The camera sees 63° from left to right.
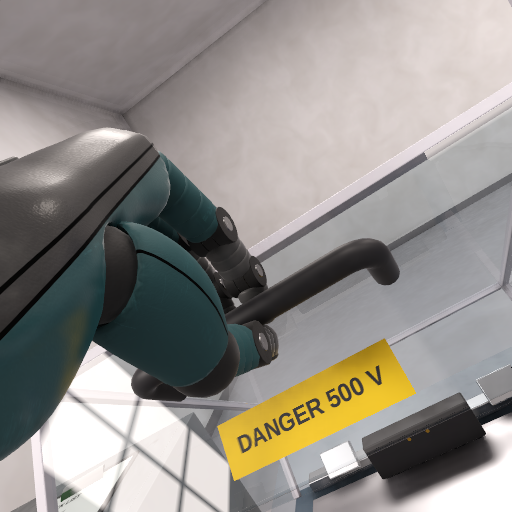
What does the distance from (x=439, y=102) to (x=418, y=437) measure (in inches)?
195.83

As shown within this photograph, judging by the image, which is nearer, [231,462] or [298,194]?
[231,462]

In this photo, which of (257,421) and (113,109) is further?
(113,109)

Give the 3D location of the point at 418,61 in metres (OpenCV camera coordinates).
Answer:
(1.785, -2.136, 4.611)

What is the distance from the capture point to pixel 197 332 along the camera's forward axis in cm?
10.1

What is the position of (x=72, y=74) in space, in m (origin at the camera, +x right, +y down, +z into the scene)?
(-1.679, -1.661, 3.841)

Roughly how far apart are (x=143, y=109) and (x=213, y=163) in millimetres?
1101

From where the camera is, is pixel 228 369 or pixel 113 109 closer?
pixel 228 369

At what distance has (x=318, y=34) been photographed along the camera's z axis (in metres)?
4.73

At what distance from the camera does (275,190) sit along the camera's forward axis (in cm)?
511.7

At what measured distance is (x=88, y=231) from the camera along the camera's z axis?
78mm

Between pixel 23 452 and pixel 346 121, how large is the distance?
14.346 ft

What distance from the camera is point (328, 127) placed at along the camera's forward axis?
488.7 cm

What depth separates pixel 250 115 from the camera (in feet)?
16.43

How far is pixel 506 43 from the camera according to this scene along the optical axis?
4.45 m

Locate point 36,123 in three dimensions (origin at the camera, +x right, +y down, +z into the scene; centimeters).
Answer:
(-177.4, -107.1, 339.3)

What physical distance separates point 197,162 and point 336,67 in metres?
1.96

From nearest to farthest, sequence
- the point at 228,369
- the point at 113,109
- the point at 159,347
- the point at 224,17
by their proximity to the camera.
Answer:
the point at 159,347 → the point at 228,369 → the point at 224,17 → the point at 113,109

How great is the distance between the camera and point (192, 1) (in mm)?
3911

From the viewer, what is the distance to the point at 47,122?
3.56 metres

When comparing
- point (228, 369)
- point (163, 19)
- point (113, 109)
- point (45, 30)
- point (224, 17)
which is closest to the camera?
point (228, 369)

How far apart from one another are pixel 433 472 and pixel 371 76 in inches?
195.42

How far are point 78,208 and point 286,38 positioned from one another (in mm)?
5333
